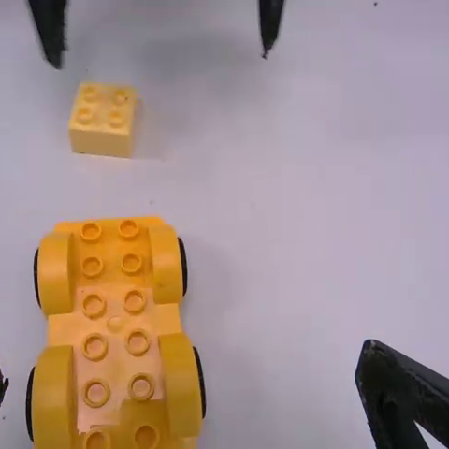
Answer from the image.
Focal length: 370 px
Q: How wide is the paler yellow block at (x=102, y=121), so I know how far to open the claw?
A: 0.033 metres
